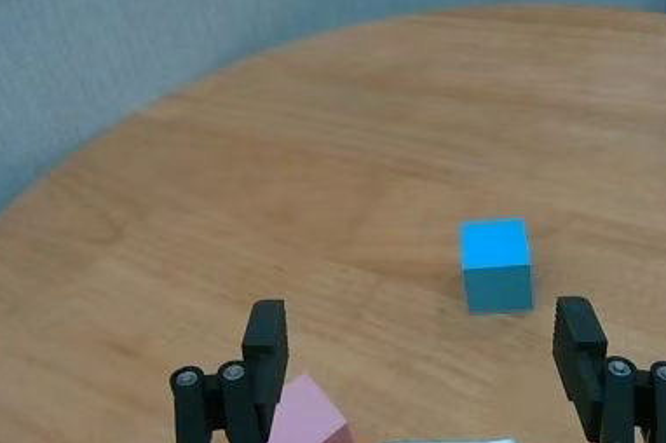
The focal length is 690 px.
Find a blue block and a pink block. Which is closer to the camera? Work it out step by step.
Blue block: at (496, 245), depth ≈ 30.9 cm
Pink block: at (309, 429), depth ≈ 24.8 cm
Compare the depths: 24.8 < 30.9
Closer: pink block
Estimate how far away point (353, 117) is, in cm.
47.2
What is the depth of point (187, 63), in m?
0.556
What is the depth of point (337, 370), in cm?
30.5
